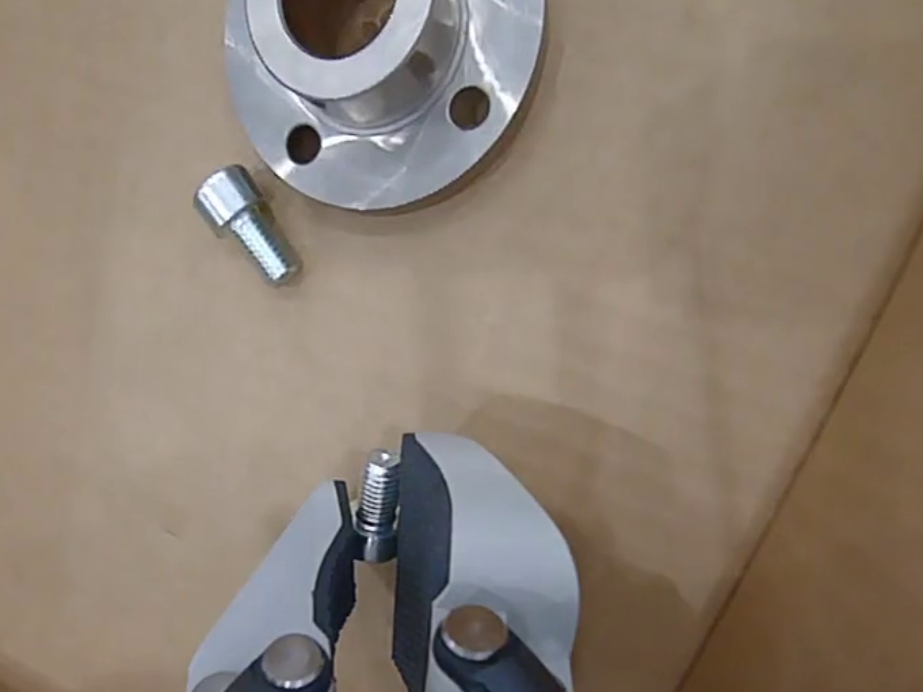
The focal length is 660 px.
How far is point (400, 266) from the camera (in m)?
0.112
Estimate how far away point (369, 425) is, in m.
0.122
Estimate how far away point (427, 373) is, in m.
0.116
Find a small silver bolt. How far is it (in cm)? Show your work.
Position in the image: (376, 505)
Endpoints: (372, 562), (379, 450)
Size in the image = sqrt((379 - 372)**2 + (562 - 450)**2) = 112 px
Physical size ~ 2.0 cm
Depth = focal length * physical size / size in the image = 660 * 2.0 / 112 = 11.8 cm
